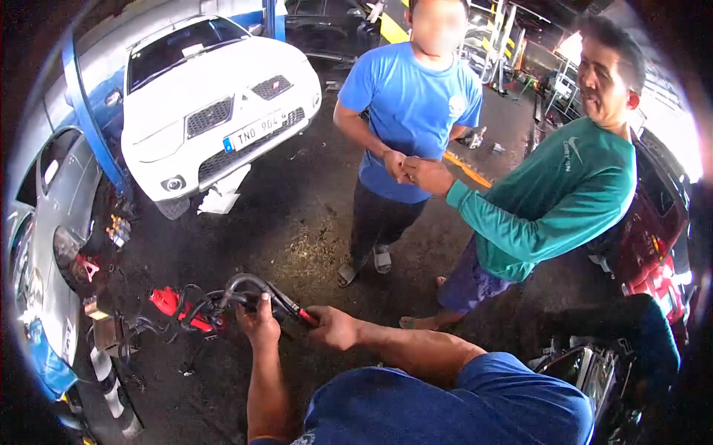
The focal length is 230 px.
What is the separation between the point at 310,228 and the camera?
68.89 inches

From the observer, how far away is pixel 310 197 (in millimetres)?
1926

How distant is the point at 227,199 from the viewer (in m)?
1.810

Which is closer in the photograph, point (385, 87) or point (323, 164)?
point (385, 87)

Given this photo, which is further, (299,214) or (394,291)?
(299,214)

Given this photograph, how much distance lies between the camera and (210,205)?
5.765 feet

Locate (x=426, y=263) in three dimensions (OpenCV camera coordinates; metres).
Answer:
(0.519, 0.233, 1.657)

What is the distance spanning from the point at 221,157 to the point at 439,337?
1449 millimetres

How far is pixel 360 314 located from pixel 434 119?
1285mm

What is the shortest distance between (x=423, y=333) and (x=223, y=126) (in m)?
1.437

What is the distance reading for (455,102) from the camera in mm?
602

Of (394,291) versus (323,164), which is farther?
(323,164)

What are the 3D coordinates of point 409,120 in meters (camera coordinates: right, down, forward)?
(0.169, -0.365, 0.664)

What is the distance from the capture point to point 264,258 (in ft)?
5.115

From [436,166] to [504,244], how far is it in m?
0.268

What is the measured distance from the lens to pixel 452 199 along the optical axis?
0.548 metres

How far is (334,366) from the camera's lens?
13.47 inches

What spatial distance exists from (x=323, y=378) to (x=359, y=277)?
4.043ft

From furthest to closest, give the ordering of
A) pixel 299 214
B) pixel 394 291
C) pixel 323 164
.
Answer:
1. pixel 323 164
2. pixel 299 214
3. pixel 394 291

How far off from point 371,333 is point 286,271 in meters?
1.265

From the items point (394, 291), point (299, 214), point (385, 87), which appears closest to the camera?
point (385, 87)

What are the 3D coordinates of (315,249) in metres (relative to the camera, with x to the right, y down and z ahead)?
(-0.304, 0.120, 1.633)

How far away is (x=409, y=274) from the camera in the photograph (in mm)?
1624
